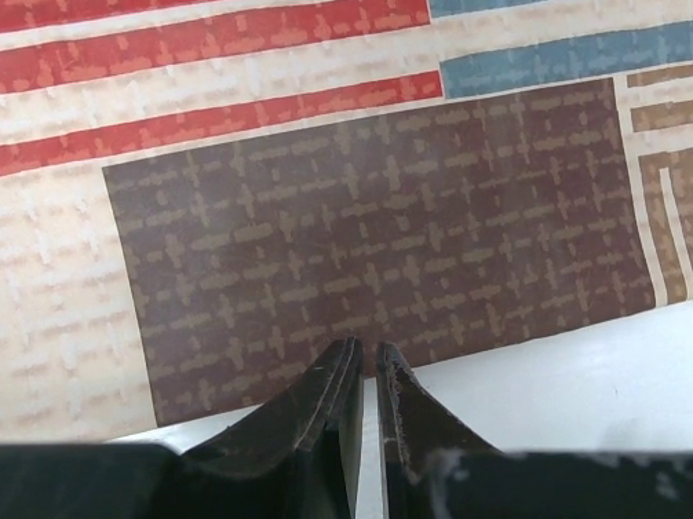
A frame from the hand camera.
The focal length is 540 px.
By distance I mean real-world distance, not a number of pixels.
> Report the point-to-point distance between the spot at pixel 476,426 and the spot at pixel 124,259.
13.3 centimetres.
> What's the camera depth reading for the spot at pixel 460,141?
18.6 centimetres.
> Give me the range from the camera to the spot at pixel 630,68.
19.3 centimetres.
